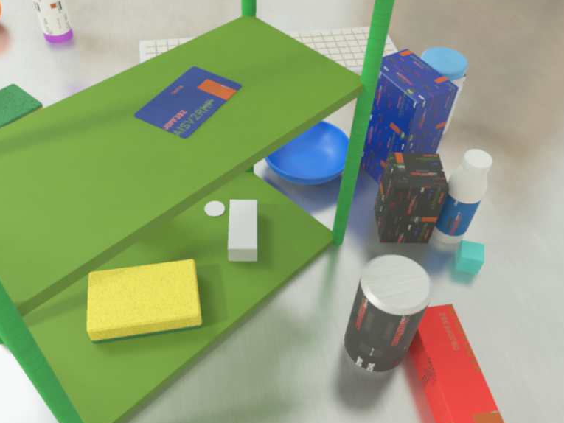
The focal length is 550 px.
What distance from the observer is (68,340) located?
568mm

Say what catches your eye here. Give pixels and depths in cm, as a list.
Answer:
- sponge (143, 301): 57.1 cm
- can (386, 312): 48.6 cm
- card (188, 102): 47.3 cm
- bowl (312, 155): 78.1 cm

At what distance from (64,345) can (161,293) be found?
0.11m

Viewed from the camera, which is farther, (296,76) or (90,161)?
(296,76)

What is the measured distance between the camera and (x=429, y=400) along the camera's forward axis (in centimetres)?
55.0

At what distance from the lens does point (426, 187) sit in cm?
61.6

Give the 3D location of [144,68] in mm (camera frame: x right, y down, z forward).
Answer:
(-126, -131, 504)

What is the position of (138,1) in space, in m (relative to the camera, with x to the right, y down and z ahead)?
(-0.272, -0.399, 1.049)

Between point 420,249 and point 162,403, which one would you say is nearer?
point 162,403

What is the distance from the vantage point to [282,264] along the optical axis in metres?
0.64

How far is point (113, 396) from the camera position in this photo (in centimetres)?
53.1

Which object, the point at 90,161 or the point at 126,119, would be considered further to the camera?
the point at 126,119

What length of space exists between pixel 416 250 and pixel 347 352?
17.2 cm

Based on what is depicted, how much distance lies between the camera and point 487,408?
1.674 feet

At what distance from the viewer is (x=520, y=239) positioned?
0.70 metres

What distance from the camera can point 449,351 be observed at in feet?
1.79

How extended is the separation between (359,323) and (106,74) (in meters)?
0.60

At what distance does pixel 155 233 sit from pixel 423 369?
0.34 meters
